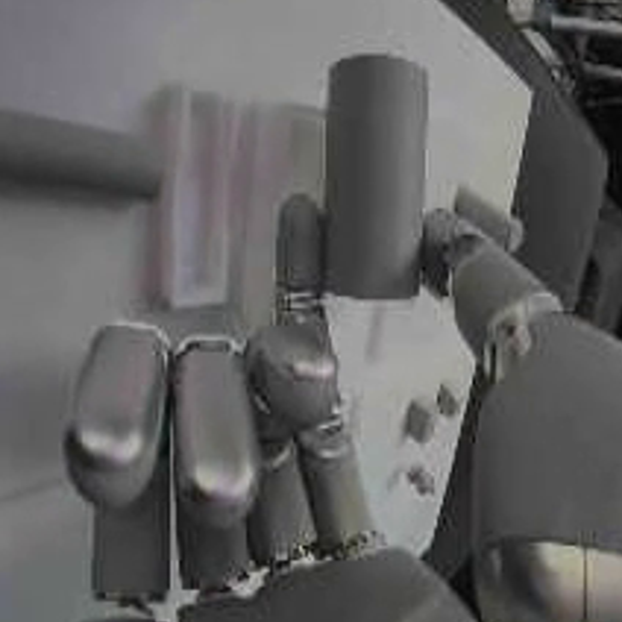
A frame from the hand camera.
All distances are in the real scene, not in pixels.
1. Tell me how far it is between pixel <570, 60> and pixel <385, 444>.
139.7 cm
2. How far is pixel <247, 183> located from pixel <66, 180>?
6.2 cm
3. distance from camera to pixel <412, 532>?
32.4 cm
